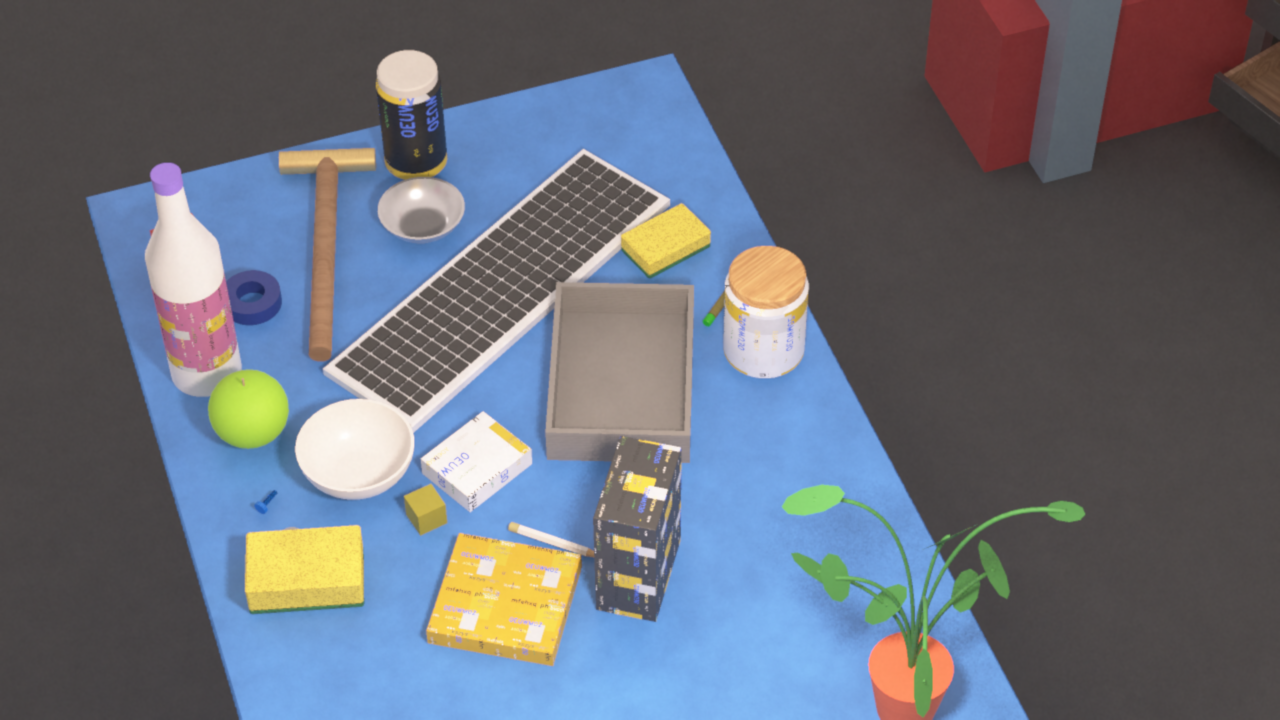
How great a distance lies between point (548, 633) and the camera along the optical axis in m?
2.51

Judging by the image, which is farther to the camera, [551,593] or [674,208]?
[674,208]

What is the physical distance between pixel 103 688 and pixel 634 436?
44.57 inches

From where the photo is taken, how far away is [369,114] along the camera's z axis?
13.658ft

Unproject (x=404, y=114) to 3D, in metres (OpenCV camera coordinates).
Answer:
(-0.264, -0.276, 2.860)

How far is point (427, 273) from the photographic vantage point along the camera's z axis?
9.360 feet

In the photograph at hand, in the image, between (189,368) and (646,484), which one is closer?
(646,484)

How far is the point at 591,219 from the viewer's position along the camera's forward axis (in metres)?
2.89

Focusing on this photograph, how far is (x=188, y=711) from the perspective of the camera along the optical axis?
3.41 m

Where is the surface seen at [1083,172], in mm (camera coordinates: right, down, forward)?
(707, -299, 4061)

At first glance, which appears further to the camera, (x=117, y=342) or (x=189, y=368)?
(x=117, y=342)

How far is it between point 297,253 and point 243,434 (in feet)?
1.00

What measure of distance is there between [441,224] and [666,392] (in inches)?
14.02

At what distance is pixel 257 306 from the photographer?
2796 mm

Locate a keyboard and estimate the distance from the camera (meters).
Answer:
[495,289], 2.813 meters

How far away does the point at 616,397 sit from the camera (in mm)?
2729

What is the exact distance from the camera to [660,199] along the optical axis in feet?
9.54

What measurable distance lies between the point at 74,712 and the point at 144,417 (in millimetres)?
512

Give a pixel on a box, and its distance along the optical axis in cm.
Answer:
[637,528], 243.1 cm
